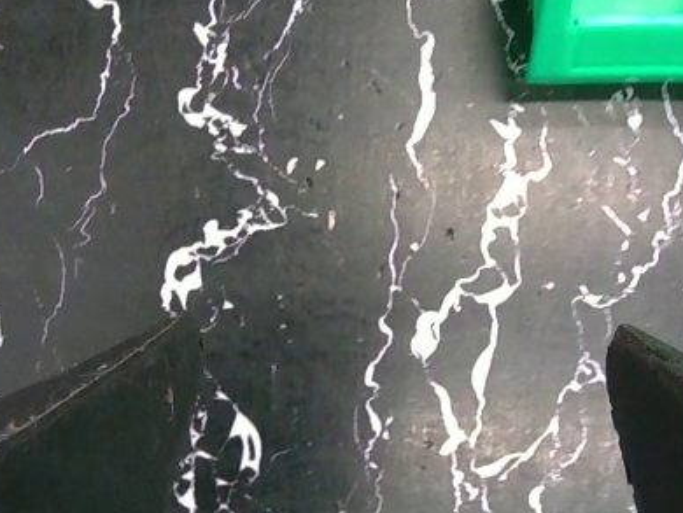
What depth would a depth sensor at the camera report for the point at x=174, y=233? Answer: approximately 11.7 in
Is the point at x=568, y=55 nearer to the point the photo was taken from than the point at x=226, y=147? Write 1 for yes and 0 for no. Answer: 1
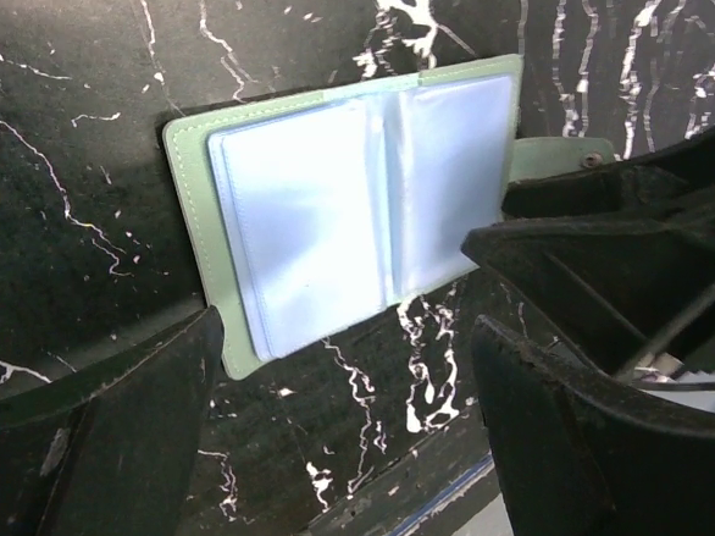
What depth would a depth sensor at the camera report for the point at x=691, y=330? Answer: approximately 6.9 in
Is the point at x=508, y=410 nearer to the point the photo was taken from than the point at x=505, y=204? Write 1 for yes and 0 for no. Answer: 1
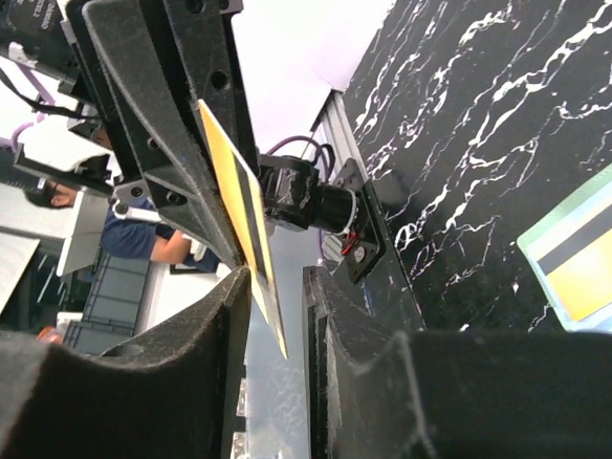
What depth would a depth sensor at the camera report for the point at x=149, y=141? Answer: approximately 7.5 in
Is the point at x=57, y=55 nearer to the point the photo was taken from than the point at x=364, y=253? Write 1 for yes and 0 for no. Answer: 1
